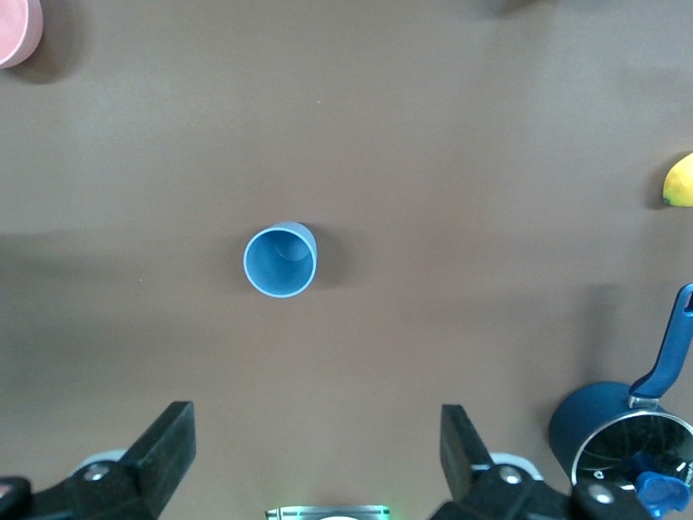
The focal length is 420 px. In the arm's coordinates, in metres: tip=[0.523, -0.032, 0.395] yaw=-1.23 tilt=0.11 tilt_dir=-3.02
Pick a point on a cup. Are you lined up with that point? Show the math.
Cup: at (279, 259)
Spot straight below the gripper: (345, 239)
Gap right in the image ≈ -0.085 m
Gap up in the image ≈ -0.023 m
Image right, in the arm's axes = (cos(yaw), sin(yaw)) = (cos(-1.23), sin(-1.23)) = (0.334, -0.942)
Image up, in the arm's axes = (-sin(yaw), cos(yaw)) = (0.942, 0.334)
Move = gap right · image right + gap up · image up = -0.085 · (0.334, -0.942) + (-0.023) · (0.942, 0.334) = (-0.050, 0.072) m
Target = tip + move = (0.523, -0.032) + (-0.050, 0.072) = (0.473, 0.040) m
Distance to move = √((-0.050)² + 0.072²) = 0.088 m
Lined up (within 0.02 m)? 0.088 ≥ 0.02, so no
